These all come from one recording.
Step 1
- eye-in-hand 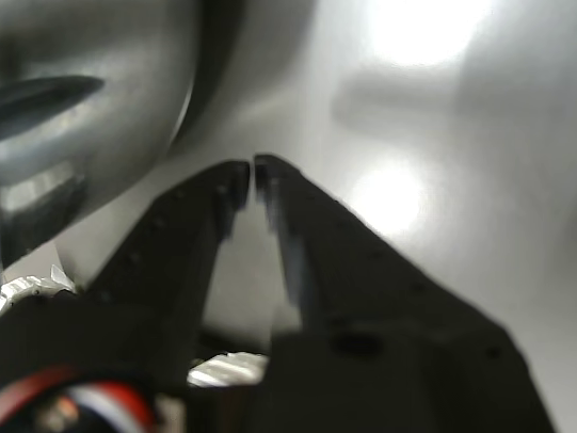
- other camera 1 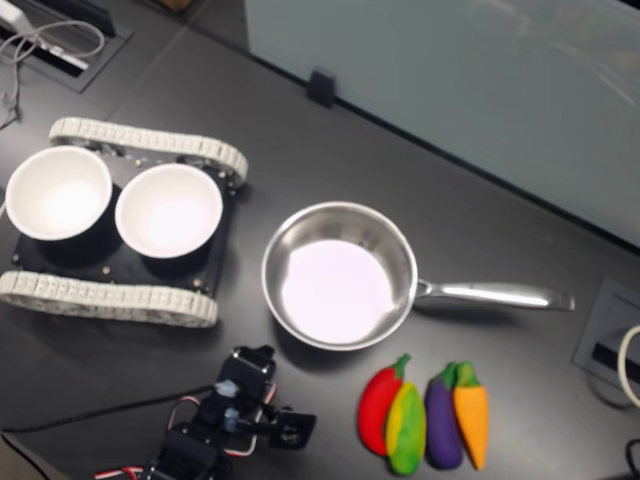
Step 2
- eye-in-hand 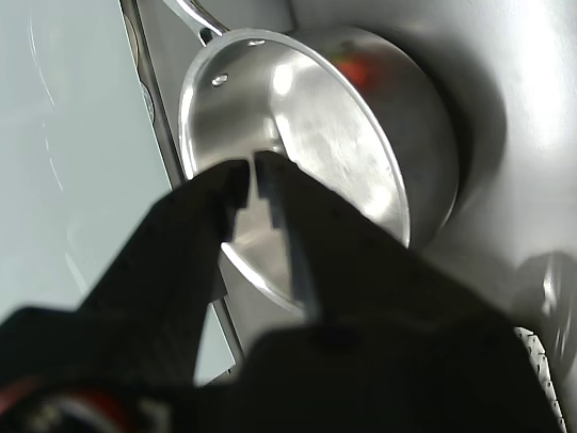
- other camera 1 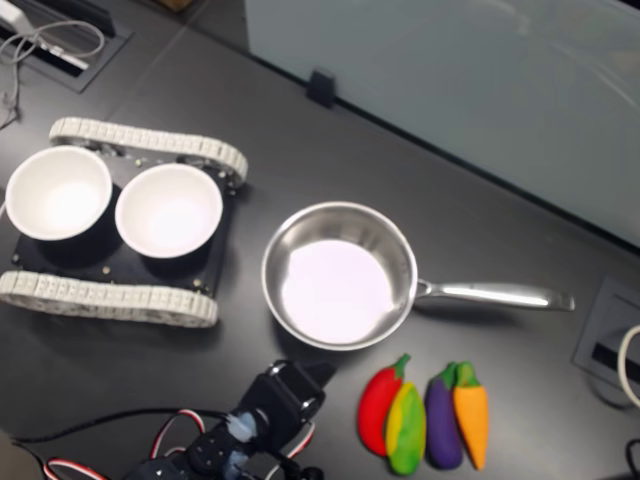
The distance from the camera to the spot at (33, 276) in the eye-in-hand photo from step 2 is 52.1 centimeters.
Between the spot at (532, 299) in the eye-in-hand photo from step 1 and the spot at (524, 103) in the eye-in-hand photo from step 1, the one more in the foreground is the spot at (524, 103) in the eye-in-hand photo from step 1.
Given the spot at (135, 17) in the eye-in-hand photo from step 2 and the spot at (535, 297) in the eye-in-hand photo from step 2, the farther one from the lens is the spot at (135, 17) in the eye-in-hand photo from step 2.
